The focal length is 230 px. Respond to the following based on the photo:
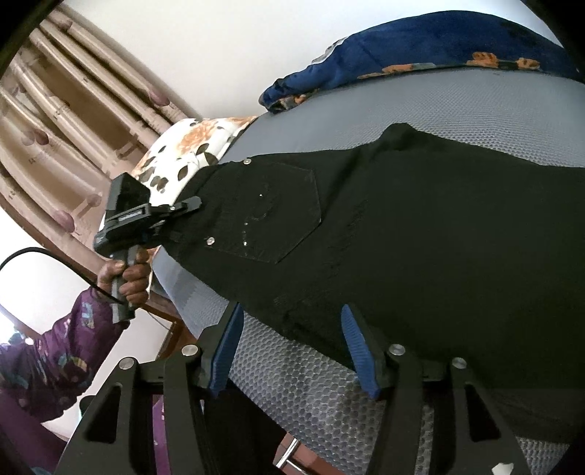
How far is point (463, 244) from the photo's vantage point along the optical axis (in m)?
0.124

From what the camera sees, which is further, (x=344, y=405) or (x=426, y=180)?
(x=426, y=180)

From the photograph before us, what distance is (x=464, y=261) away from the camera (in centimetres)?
11.9

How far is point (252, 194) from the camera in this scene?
10.72 inches

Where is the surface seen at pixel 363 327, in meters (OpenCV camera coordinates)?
(0.032, 0.035, 0.091)

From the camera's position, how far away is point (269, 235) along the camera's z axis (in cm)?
24.1

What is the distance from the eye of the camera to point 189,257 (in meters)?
0.271

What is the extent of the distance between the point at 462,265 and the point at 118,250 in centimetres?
36.7

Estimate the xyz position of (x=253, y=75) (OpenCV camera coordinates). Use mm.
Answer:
(-127, -574, 586)

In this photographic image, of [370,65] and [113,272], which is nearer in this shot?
[113,272]

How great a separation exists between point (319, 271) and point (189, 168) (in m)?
0.579

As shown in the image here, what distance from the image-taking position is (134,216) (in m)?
0.220

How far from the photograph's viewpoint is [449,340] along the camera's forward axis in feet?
0.333

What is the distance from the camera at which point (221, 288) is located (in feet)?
0.796

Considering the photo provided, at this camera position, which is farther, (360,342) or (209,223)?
(209,223)

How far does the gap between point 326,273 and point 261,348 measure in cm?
8.5

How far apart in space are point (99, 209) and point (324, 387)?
1.123 m

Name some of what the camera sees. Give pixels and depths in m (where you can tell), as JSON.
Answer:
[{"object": "floral pillow", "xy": [190, 154], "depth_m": 0.614}, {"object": "grey mesh mattress", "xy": [475, 110]}]
